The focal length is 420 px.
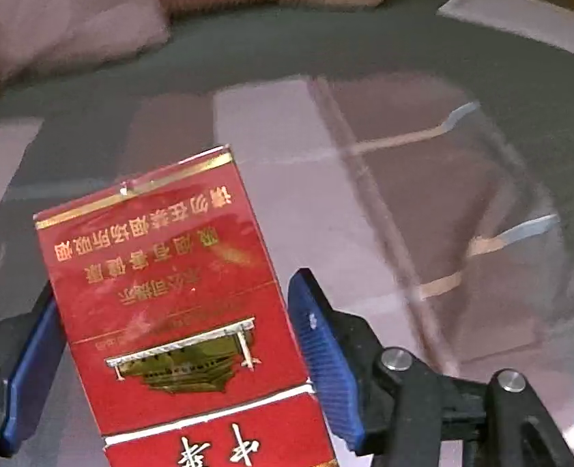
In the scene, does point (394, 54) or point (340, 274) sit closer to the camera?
point (340, 274)

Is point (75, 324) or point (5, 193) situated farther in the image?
point (5, 193)

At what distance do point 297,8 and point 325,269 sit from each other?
770 mm

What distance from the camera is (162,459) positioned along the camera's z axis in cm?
9.0

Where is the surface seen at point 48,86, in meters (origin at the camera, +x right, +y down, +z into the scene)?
(-0.440, -0.272, 0.659)

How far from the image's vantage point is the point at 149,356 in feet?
0.311

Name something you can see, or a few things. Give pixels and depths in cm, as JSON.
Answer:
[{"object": "red cigarette pack", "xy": [192, 323], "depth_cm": 9.8}]

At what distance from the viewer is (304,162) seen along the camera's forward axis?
1.547ft

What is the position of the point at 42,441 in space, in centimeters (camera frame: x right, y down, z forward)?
(-16.4, 16.1, 24.3)

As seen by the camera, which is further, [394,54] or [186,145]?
[394,54]

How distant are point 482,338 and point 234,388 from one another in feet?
0.905

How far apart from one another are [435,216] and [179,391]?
361 millimetres

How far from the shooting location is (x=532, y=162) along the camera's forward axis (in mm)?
461

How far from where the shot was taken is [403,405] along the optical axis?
0.241 ft

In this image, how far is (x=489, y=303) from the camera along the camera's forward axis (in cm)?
32.9

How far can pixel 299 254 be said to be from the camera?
379 mm

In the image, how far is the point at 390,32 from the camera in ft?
2.525
